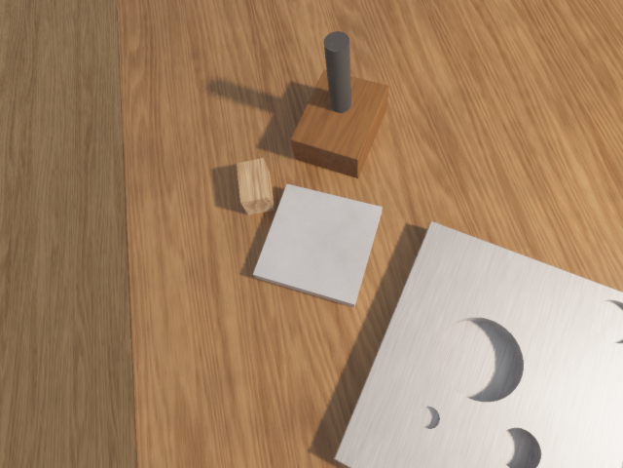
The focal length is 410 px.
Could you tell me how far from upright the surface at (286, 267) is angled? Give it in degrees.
90 degrees
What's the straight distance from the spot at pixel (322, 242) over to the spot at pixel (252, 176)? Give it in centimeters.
6.6 centimetres
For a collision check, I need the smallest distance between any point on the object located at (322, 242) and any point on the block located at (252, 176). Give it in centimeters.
0.5 centimetres
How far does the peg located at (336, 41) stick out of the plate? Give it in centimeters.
5.6 centimetres
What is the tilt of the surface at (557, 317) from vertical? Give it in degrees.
90 degrees
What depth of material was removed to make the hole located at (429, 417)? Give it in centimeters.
0.4 centimetres
